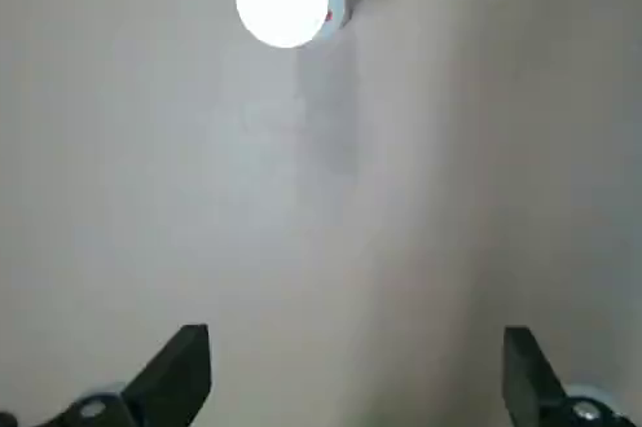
- In the wrist camera image, what side-to-side and up-down translation aligns the tool tip with the round white cap located at (282,1) in millimeters? No need to be exact.
- Move 61 mm to the left and 137 mm up to align with the round white cap located at (282,1).
- Depth of the round white cap located at (282,1) from the viewer in millimeters? No need to be exact.
- It's roughly 319 mm from the lens.
